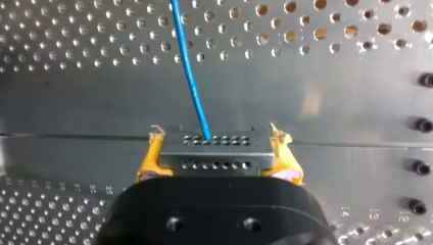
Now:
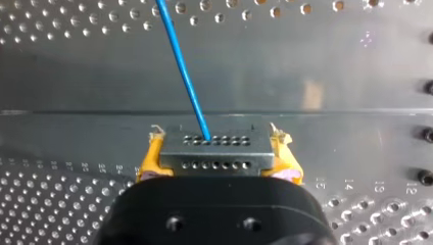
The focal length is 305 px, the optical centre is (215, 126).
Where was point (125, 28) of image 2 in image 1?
[135, 61]
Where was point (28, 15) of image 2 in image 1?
[42, 46]
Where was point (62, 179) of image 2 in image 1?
[70, 199]
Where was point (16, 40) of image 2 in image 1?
[30, 68]
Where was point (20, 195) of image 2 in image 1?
[28, 214]
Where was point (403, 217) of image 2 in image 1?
[397, 243]
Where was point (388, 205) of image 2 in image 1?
[382, 231]
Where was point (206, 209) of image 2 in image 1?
on the gripper
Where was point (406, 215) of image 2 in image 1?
[399, 241]
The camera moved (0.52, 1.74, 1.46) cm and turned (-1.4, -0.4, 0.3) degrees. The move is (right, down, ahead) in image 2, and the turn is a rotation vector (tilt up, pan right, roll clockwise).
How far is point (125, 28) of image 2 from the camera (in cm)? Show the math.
In image 1: (135, 61)
Lens distortion: small
Without the rotation = (135, 61) rotated by (1.4, 0.4, -0.3) degrees = (136, 54)
Parallax in y = 54 − 28 = 26 px
Pixels from centre = 54 − 126 = -72 px
Depth = (focal length × move down − pixels from centre × move ahead) / parallax = (305 × 1.74 − (-72) × 1.46) / 26 = (530.7 − (-105.12)) / 26 = 635.82 / 26 = 24.5 cm
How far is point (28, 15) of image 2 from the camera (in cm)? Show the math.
In image 1: (42, 46)
Lens distortion: small
Without the rotation = (42, 46) rotated by (1.4, 0.4, -0.3) degrees = (43, 39)
Parallax in y = 39 − 15 = 24 px
Pixels from centre = 39 − 126 = -87 px
Depth = (focal length × move down − pixels from centre × move ahead) / parallax = (305 × 1.74 − (-87) × 1.46) / 24 = (530.7 − (-127.02)) / 24 = 657.72 / 24 = 27.4 cm
